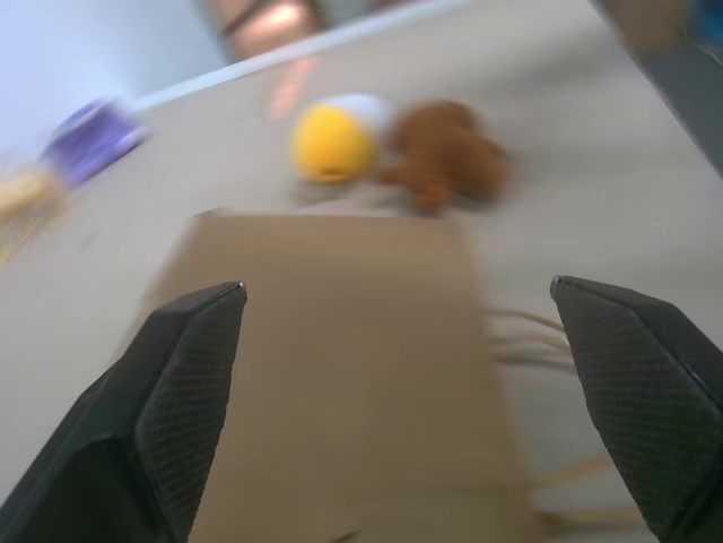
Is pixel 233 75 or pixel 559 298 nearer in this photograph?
pixel 559 298

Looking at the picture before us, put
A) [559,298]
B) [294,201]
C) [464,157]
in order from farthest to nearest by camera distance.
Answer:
[294,201] → [464,157] → [559,298]

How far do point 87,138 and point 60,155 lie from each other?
0.04 metres

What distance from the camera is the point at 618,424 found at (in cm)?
7.7

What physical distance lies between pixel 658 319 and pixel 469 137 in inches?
9.18

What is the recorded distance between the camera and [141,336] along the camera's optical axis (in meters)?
0.07

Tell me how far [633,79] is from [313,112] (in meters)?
0.24

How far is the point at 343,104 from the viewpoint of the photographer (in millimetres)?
345

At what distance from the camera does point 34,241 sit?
53.3 cm

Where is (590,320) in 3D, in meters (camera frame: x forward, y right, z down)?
(0.087, 0.045, 0.010)

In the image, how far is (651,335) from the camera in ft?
0.23

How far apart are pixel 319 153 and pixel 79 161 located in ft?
1.50

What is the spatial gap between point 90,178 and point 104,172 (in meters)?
0.02

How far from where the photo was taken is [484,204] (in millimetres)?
284

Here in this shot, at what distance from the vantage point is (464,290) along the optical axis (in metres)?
0.21

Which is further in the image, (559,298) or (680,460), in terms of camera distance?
(559,298)

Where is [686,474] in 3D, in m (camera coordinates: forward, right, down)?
(0.062, 0.046, 0.029)

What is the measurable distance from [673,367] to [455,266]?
6.08 inches

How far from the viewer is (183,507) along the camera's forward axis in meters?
0.07

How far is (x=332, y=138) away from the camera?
333 mm

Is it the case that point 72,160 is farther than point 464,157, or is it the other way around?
point 72,160

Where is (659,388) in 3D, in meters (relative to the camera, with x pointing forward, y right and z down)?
(0.067, 0.045, 0.018)

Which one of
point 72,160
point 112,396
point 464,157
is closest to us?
point 112,396
